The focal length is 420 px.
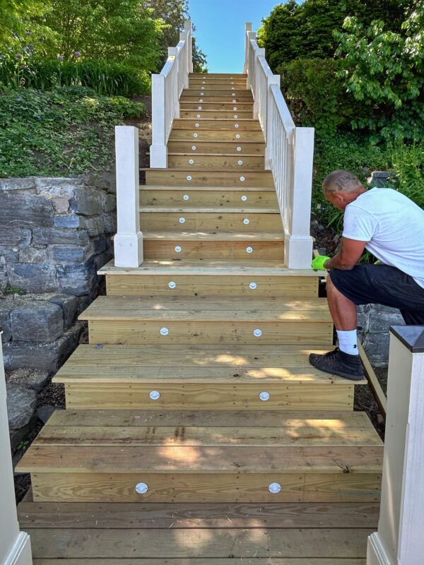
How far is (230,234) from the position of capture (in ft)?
12.3

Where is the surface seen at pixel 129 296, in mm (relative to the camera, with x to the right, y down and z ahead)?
(-611, 108, 3154)

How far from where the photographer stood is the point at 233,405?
2.38 metres

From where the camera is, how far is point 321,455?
202cm

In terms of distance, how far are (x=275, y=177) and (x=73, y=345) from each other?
2.51m

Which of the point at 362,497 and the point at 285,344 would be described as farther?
the point at 285,344

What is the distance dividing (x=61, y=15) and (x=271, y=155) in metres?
7.52

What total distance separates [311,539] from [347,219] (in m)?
1.48

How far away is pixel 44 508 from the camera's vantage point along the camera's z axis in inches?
76.6

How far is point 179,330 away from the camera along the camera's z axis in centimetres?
281

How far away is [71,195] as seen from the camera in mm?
3184

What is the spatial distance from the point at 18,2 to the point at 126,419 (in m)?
5.50

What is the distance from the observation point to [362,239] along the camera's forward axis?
85.2 inches

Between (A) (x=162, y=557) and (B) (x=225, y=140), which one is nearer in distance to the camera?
(A) (x=162, y=557)

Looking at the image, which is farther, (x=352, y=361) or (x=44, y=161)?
(x=44, y=161)

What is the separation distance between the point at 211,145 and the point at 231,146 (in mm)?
241

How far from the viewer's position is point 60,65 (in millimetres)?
5969

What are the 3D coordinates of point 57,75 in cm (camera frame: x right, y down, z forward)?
(-210, -282, 579)

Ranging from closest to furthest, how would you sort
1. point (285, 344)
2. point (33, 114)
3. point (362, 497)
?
point (362, 497) → point (285, 344) → point (33, 114)

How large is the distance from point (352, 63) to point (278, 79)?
1197mm

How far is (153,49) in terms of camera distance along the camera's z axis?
1042 cm

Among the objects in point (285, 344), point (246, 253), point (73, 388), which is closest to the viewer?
point (73, 388)

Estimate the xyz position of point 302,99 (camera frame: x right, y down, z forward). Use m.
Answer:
(1.18, -2.40, 5.59)
